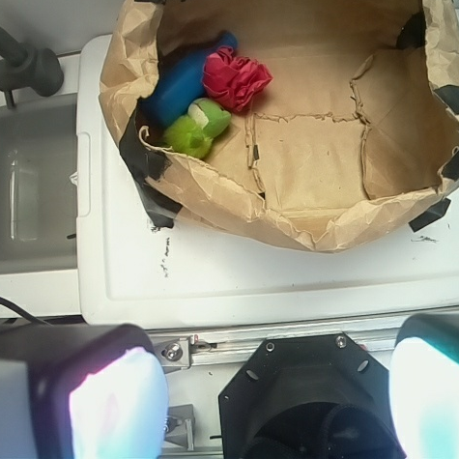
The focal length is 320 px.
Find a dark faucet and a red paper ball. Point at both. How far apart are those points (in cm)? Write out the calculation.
Dark faucet: at (15, 59), depth ≈ 28.0 cm
Red paper ball: at (235, 78), depth ≈ 26.4 cm
Gap across the image ≈ 21.9 cm
Depth gap = 28.0 − 26.4 = 1.6 cm
Straight-line distance = √(gap across the image² + depth gap²) = √(21.9² + 1.6²) = 22.0 cm
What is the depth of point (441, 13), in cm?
18.0
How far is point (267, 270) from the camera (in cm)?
28.8
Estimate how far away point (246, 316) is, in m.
0.28
